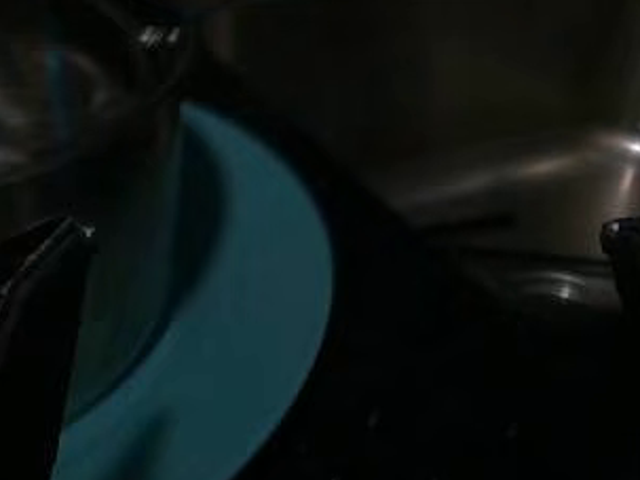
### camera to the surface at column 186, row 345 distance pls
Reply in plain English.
I'd estimate 19.1 cm.

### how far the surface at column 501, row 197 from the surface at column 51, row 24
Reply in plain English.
~53.5 cm

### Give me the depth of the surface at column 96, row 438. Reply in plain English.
Somewhere near 16.9 cm.

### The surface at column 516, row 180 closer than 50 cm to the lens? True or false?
False

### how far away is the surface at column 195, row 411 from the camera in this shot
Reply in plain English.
Around 17.3 cm.

